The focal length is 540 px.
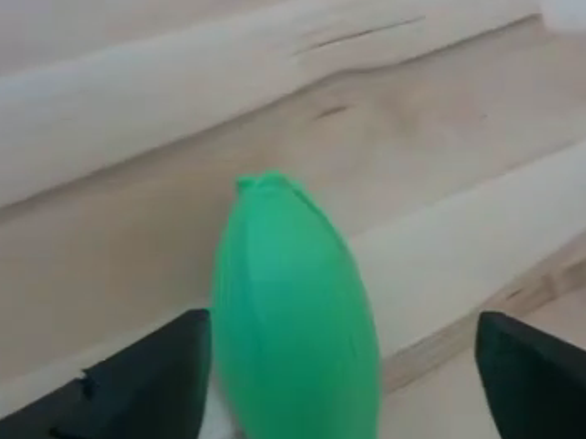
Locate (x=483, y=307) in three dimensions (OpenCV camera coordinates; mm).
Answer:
(78, 36, 219)

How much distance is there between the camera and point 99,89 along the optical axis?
186 mm

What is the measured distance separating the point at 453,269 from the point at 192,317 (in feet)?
0.473

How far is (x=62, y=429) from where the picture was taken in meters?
0.060

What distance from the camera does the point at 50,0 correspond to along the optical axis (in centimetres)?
18.5

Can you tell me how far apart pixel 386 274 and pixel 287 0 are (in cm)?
11.3

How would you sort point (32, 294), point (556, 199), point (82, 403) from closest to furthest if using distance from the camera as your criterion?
point (82, 403) → point (32, 294) → point (556, 199)

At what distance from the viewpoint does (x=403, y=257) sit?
0.694ft

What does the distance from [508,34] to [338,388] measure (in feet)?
0.592

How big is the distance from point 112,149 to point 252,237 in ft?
0.211

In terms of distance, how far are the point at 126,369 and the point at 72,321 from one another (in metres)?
0.108

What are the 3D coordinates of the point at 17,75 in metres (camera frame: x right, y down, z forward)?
(-0.090, -0.047, 0.179)

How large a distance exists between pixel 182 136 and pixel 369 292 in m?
0.090

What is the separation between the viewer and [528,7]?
0.249 metres

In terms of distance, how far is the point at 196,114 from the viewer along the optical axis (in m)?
0.195

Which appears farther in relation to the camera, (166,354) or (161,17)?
(161,17)

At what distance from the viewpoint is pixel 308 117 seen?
8.18 inches

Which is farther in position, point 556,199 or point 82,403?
point 556,199

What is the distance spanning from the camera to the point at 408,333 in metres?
0.208

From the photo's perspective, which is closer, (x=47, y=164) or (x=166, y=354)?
(x=166, y=354)

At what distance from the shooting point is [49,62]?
18.2 centimetres

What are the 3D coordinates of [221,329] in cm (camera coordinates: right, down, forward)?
(-2.1, 3.2, 15.6)

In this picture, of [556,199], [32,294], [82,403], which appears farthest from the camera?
[556,199]
